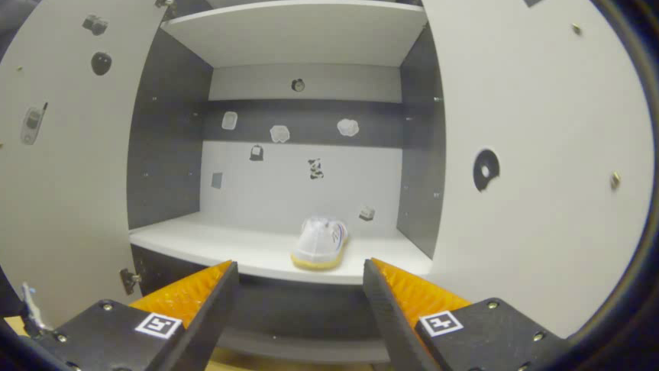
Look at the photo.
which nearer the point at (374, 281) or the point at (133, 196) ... point at (374, 281)
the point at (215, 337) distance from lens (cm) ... 8
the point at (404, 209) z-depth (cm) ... 47
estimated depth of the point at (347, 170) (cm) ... 51
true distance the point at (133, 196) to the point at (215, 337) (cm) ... 34
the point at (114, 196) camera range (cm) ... 23
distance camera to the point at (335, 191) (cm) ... 51
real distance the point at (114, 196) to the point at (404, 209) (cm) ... 54
